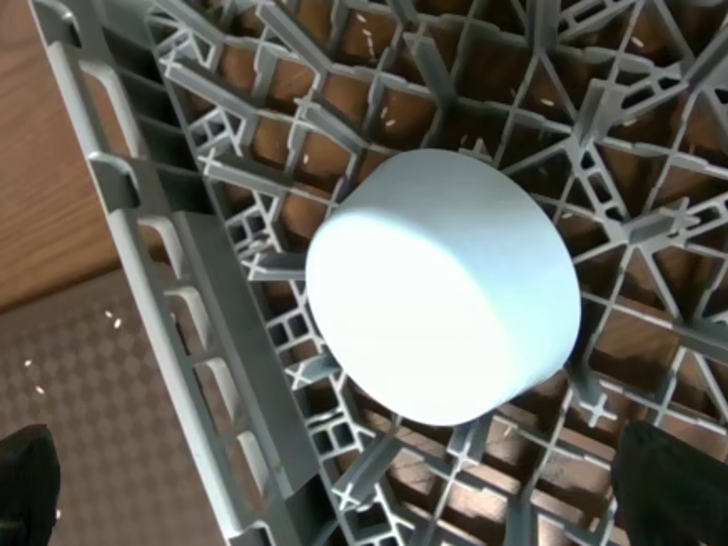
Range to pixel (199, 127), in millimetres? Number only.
336
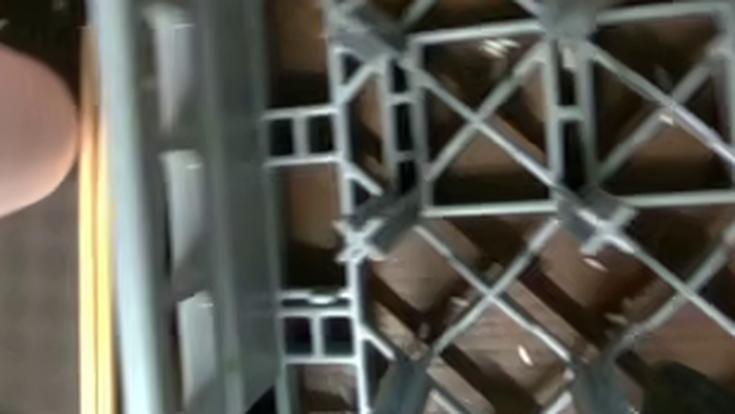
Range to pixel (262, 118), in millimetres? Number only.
258
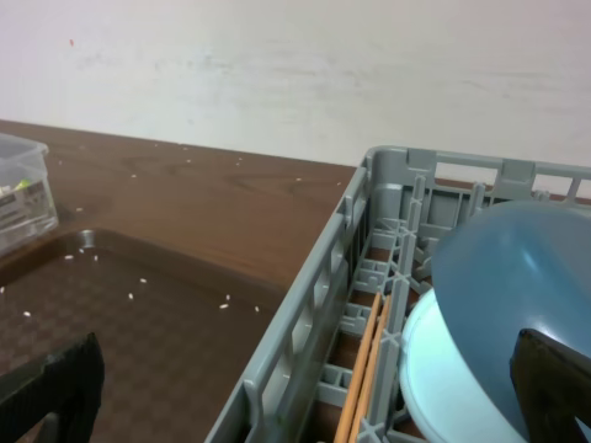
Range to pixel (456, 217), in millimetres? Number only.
427
